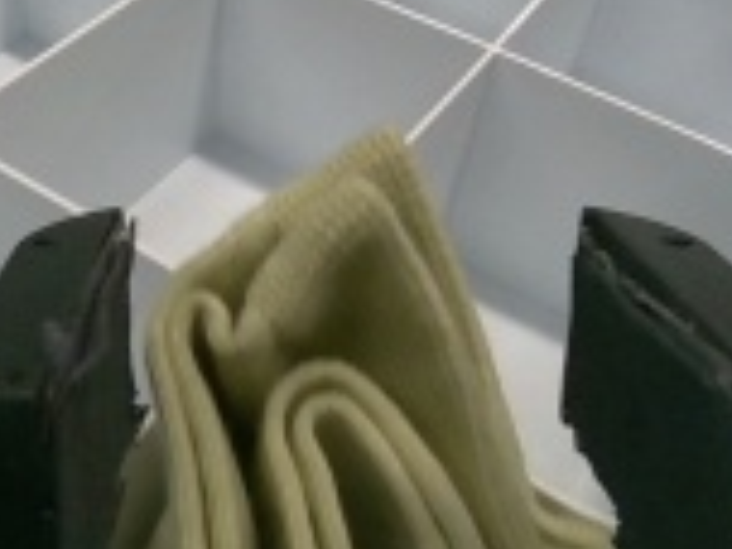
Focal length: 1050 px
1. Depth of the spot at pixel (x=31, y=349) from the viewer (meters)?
Approximately 0.075 meters
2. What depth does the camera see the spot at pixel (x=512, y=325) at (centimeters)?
Approximately 22.5 centimeters
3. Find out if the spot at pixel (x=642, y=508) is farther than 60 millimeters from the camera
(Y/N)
Y
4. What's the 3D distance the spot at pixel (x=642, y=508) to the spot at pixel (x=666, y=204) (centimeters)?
Approximately 11.4 centimeters
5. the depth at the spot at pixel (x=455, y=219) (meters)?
Approximately 0.222 meters
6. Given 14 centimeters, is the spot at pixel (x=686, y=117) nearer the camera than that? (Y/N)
N
